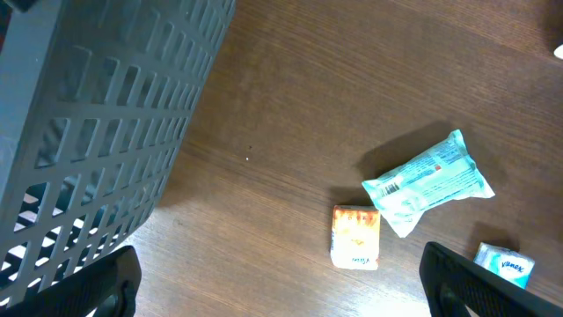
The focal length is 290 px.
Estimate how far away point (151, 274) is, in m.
0.40
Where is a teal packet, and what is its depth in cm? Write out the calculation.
Position in the image: (441, 177)
Endpoints: (381, 213), (474, 163)
Apparent size = sqrt((474 - 381)^2 + (213 - 163)^2) = 106 px
Actual size ≈ 11.5 cm
Distance = focal length * actual size / apparent size = 290 * 11.5 / 106 = 31.5 cm
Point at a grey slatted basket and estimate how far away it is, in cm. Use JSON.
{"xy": [106, 60], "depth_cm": 15.4}
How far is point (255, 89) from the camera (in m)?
0.36
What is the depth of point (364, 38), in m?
0.35
